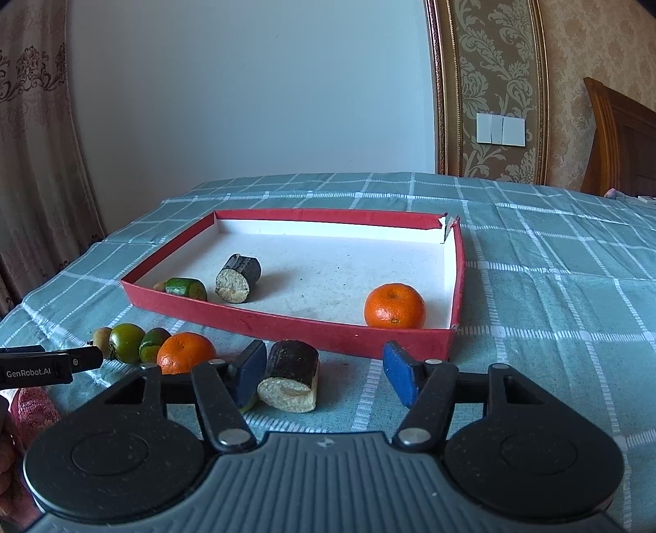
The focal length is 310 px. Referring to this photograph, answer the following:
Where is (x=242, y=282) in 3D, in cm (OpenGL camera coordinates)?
(-7.4, -0.8, -27.0)

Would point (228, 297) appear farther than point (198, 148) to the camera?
No

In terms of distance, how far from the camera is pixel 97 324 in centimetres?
27.0

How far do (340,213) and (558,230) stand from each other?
328 mm

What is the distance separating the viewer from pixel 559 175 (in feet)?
2.690

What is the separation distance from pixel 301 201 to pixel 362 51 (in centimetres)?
55.7

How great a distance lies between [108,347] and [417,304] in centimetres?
26.0

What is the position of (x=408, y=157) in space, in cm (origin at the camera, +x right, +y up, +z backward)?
(25.3, 35.0, -85.5)

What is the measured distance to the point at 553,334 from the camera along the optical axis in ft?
0.651

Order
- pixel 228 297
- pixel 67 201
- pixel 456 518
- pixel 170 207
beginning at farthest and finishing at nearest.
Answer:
pixel 67 201, pixel 170 207, pixel 228 297, pixel 456 518

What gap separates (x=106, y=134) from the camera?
821 mm

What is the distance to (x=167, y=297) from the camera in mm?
248

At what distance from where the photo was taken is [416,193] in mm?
518

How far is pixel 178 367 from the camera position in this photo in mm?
178

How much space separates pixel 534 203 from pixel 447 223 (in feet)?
0.899

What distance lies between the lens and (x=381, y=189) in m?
0.547

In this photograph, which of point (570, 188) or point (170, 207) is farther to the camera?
point (570, 188)
